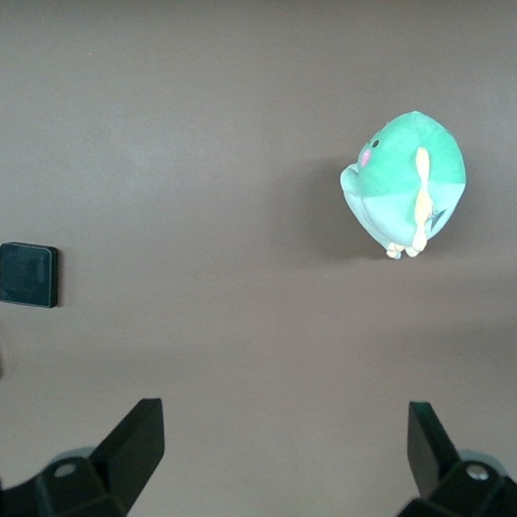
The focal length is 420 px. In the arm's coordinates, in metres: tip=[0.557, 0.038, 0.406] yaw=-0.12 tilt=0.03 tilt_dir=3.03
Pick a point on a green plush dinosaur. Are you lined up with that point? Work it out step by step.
Green plush dinosaur: at (406, 192)
Going straight down, the gripper lands at: (316, 269)
Offset right in the image ≈ 0.088 m
Offset up in the image ≈ 0.095 m
Image right, in the arm's axes = (cos(yaw), sin(yaw)) = (cos(-0.12), sin(-0.12)) = (0.993, -0.120)
Image up, in the arm's axes = (-sin(yaw), cos(yaw)) = (0.120, 0.993)
Move = offset right · image right + offset up · image up = 0.088 · (0.993, -0.120) + 0.095 · (0.120, 0.993) = (0.099, 0.084) m
Goal = tip + move = (0.557, 0.038) + (0.099, 0.084) = (0.656, 0.122) m
Length of the move = √(0.099² + 0.084²) = 0.130 m
Lined up (within 0.02 m)? 0.130 ≥ 0.02, so no
